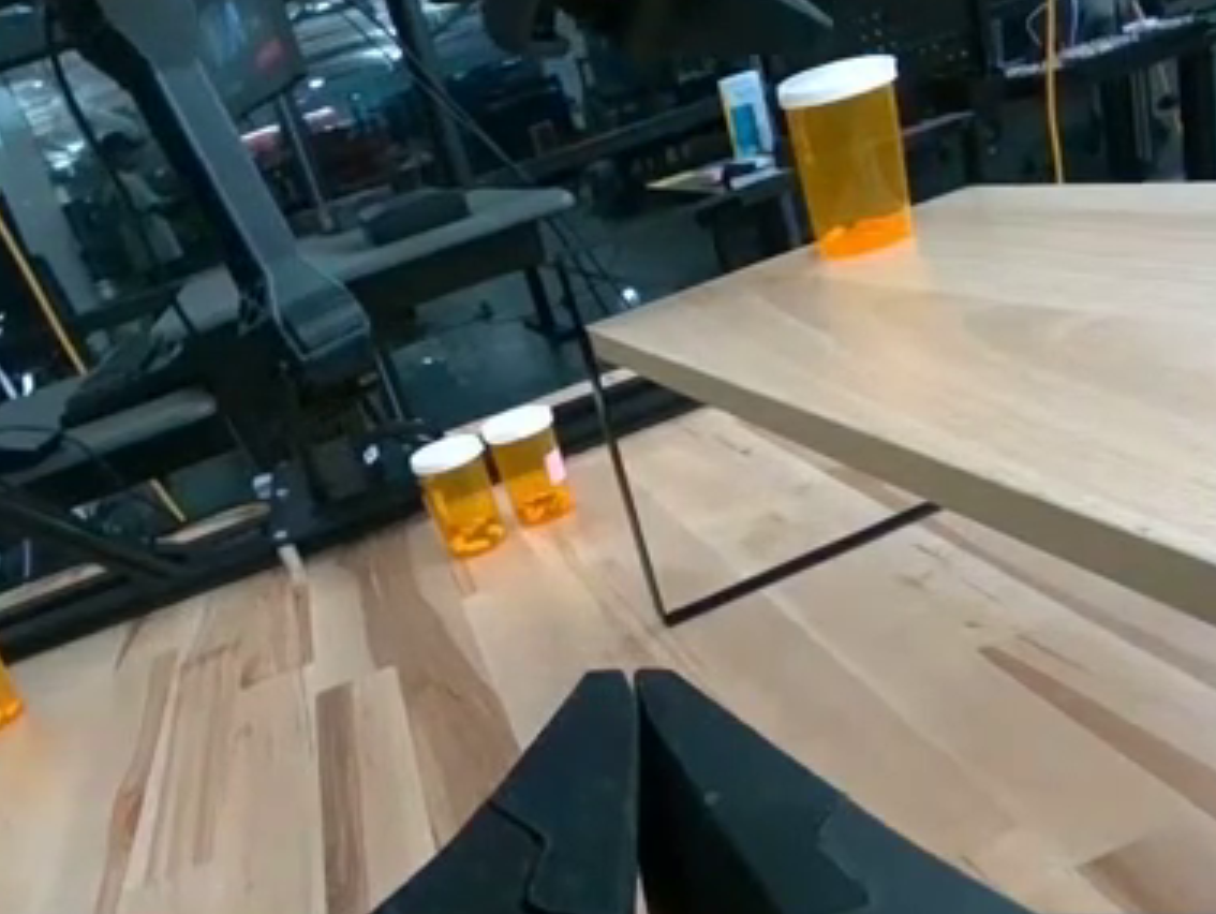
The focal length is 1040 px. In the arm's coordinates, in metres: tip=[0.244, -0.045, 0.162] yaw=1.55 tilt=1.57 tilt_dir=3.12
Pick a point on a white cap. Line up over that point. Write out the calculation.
White cap: at (857, 75)
Where the gripper would land: below the picture
Gap right in the picture ≈ 0.127 m
Gap up in the picture ≈ 0.342 m
Picture right, in the arm's axes = (cos(yaw), sin(yaw)) = (cos(1.55), sin(1.55)) = (0.021, 1.000)
Picture up, in the arm's axes = (-sin(yaw), cos(yaw)) = (-1.000, 0.021)
Move = gap right · picture right + gap up · picture up = 0.127 · (0.021, 1.000) + 0.342 · (-1.000, 0.021) = (-0.339, 0.134) m
New position = tip + move = (0.244, -0.045) + (-0.339, 0.134) = (-0.095, 0.089) m
Length of the move = √((-0.339)² + 0.134²) = 0.365 m
Already lined up (within 0.02 m)? 0.365 ≥ 0.02, so no
